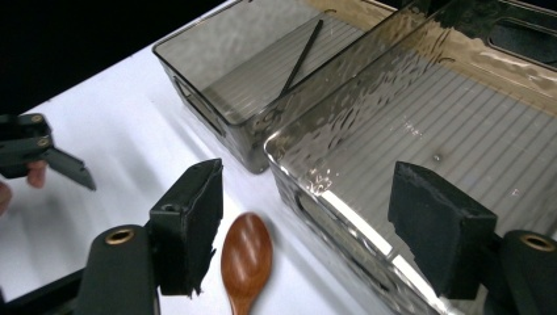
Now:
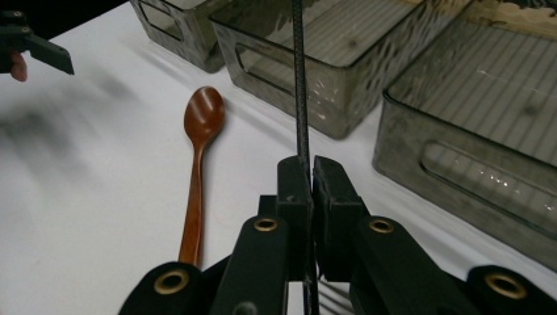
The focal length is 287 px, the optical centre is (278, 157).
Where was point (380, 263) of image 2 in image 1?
on the gripper
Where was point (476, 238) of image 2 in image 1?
out of view
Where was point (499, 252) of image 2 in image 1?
out of view
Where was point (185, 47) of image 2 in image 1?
[227, 143]
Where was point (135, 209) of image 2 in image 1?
out of view
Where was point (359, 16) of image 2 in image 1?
[444, 108]
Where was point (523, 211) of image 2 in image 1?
out of view
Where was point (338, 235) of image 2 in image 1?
on the gripper
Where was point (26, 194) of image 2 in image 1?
out of view
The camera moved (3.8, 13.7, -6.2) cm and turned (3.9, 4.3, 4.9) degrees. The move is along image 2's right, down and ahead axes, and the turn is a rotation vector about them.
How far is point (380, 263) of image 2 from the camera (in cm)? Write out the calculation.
In image 1: it moves with the camera, so can't triangulate
Depth ≈ 5.6 cm
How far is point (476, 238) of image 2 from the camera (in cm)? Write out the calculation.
In image 1: out of view, so can't triangulate
Depth ≈ 18.5 cm
